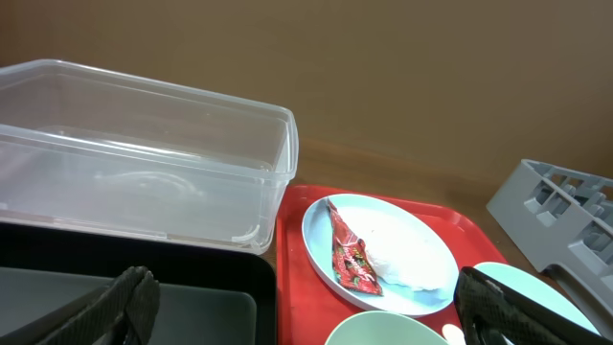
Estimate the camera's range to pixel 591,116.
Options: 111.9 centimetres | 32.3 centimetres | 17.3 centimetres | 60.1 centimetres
60.1 centimetres
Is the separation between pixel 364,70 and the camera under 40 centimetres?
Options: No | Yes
No
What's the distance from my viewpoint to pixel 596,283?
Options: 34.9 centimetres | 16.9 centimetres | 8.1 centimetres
34.9 centimetres
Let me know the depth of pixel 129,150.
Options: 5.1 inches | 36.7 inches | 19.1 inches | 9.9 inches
9.9 inches
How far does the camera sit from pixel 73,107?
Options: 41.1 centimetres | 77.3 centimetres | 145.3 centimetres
41.1 centimetres
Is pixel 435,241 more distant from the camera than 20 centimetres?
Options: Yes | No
Yes
